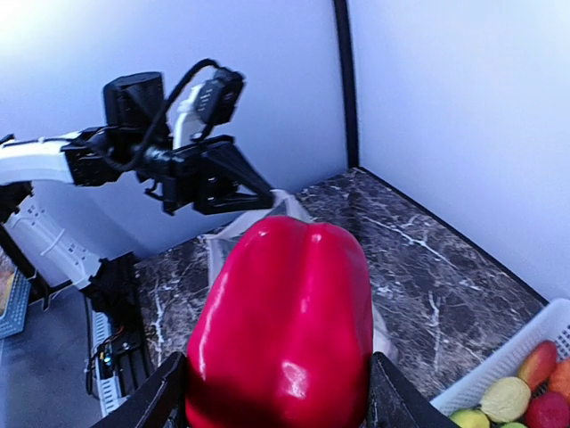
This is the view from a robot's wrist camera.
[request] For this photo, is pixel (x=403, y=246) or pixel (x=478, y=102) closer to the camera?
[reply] That would be pixel (x=478, y=102).
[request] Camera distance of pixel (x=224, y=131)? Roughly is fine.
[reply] Maybe 722 mm.
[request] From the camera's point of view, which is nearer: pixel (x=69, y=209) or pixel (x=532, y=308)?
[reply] Pixel (x=532, y=308) is in front.
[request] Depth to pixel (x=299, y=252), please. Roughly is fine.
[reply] That's 99 mm.
